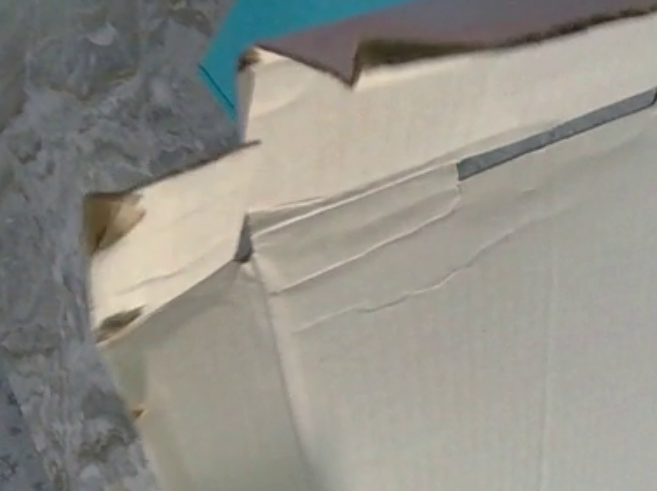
the surface at (189,133) depth (m)	0.44
the surface at (189,133) / the surface at (93,80) distance (m)	0.11
less depth (the surface at (216,39) vs the surface at (93,80))	surface at (216,39)
the surface at (28,7) depth value (m)	0.52
the surface at (25,464) range from camera (m)	0.67
distance between the surface at (28,7) and the surface at (110,429) (m)	0.34
